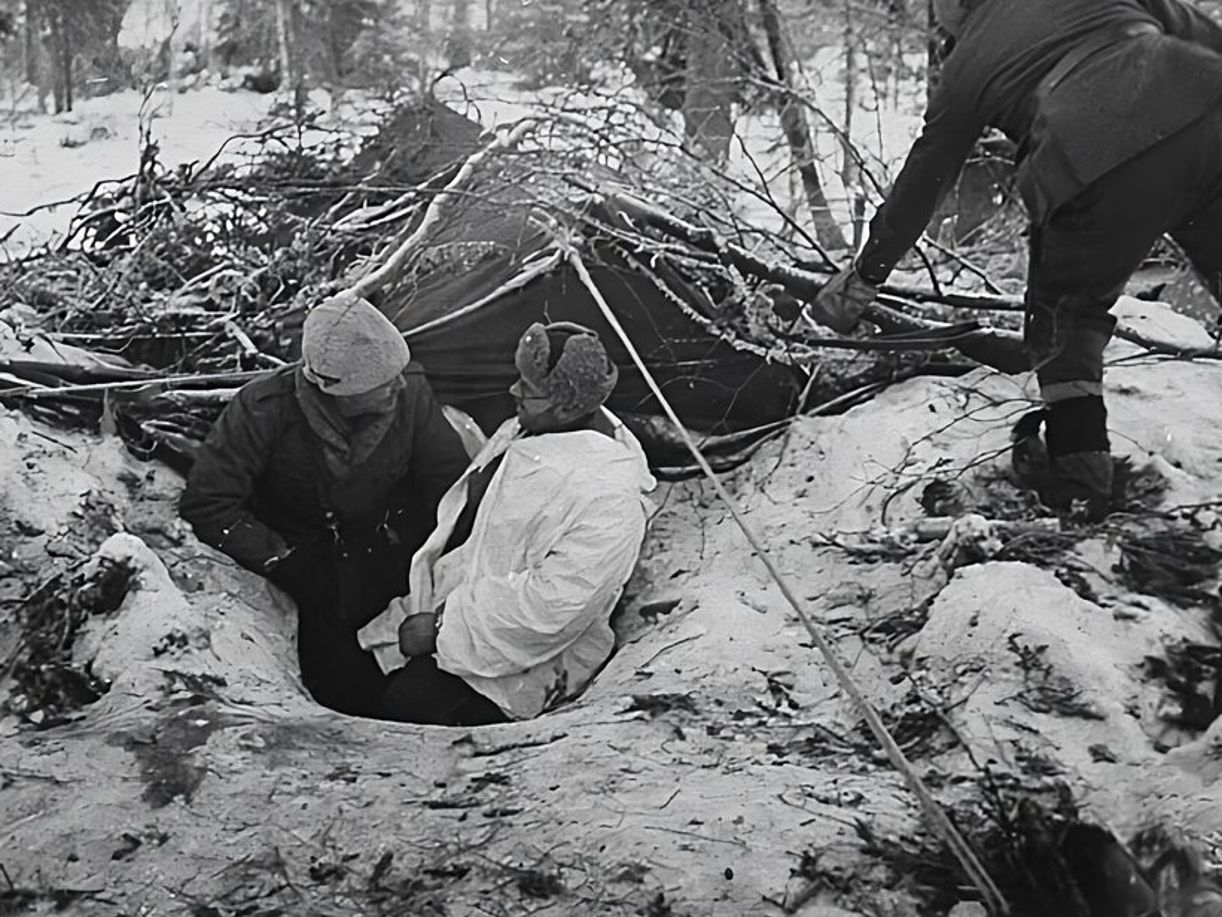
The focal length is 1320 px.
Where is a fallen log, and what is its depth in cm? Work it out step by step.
Position in the image: (810, 285)
Endpoints: (603, 195), (1029, 366)
Apparent span = √((1029 - 603)² + (366 - 195)²) = 459 px
Physical span ≈ 127.7 cm
Depth = focal length · physical span / apparent span = 1320 · 127.7 / 459 = 367.2 cm
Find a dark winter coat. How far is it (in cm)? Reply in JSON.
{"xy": [1073, 90], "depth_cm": 261.8}
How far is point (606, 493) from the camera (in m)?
3.45
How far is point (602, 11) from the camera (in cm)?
319.4
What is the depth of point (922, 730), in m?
2.63
